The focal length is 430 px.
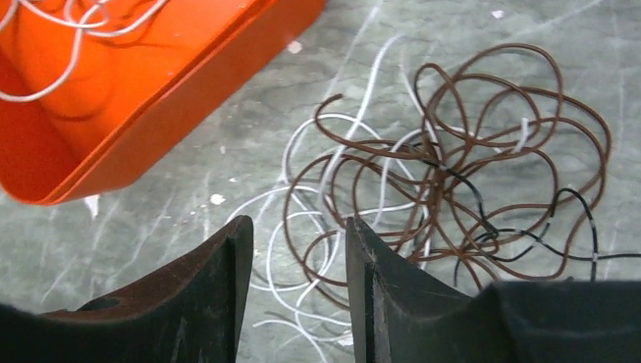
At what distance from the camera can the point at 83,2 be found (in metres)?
0.24

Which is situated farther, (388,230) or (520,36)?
(388,230)

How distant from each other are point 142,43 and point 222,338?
7.65 inches

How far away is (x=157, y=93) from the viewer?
0.18 meters

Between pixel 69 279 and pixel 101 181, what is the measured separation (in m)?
0.11

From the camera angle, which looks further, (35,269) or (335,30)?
(35,269)

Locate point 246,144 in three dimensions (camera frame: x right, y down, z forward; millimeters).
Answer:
(-41, -20, 233)

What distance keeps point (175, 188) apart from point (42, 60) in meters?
0.12

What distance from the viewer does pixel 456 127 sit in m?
0.20

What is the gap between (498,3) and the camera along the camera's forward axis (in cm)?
19.2

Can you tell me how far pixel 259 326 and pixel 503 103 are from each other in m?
0.18

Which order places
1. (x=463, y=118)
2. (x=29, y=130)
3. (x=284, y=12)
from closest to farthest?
1. (x=284, y=12)
2. (x=463, y=118)
3. (x=29, y=130)

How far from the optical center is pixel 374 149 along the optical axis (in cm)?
21.2

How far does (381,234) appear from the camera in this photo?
222mm

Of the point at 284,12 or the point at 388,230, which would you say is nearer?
the point at 284,12

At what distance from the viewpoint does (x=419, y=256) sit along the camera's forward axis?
0.22m

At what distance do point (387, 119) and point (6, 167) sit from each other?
19.4cm

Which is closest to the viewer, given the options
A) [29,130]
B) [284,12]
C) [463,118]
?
[284,12]

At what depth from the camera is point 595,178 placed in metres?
0.19

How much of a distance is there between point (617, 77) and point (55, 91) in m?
0.30

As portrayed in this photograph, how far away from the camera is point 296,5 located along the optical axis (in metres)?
0.18

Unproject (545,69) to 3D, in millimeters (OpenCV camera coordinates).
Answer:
(101, -51, 192)

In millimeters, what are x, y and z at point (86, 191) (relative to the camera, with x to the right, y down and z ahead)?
(-120, 5, 215)
